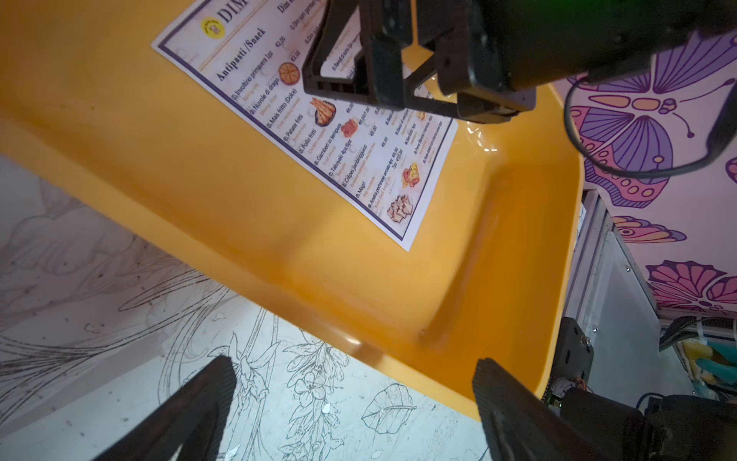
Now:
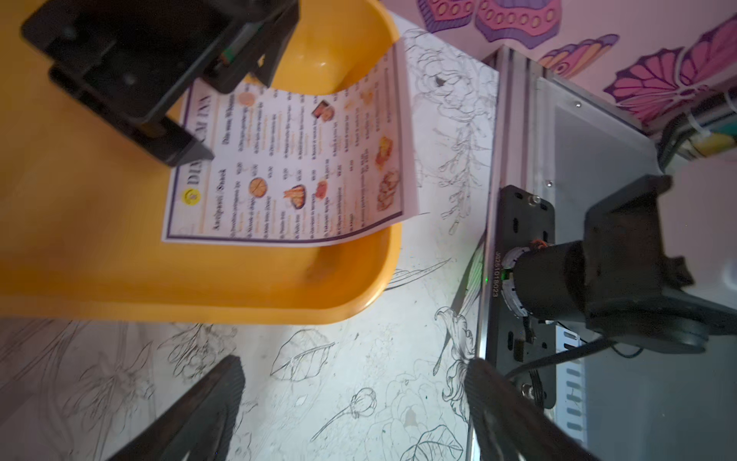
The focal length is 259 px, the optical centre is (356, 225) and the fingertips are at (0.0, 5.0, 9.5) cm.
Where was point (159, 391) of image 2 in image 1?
[270, 398]
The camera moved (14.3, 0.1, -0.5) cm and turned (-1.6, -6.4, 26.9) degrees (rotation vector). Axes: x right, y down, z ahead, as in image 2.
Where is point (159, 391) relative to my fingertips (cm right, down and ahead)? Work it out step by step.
Match in image 1: (270, 398)
Lens distortion: small
Without the rotation = (270, 398) rotated by (1.6, 6.4, -26.9) degrees = (383, 399)
Disparity in x = 383 − 159 = 224 px
Pixels from centre = 383 − 356 = 27 px
Depth = (focal length × move right − pixels from centre × move ahead) / disparity = (259 × 14.3 − 27 × (-0.5)) / 224 = (3703.7 − (-13.5)) / 224 = 3717.2 / 224 = 16.6 cm
Right of the camera ≈ -12.6 cm
Down from the camera ≈ 10.0 cm
From the fingertips = (right, down, depth) − fingertips = (-12.6, 10.0, 16.6) − (0.0, 5.0, 9.5) = (-12.6, 5.0, 7.1) cm
Between the fingers? no
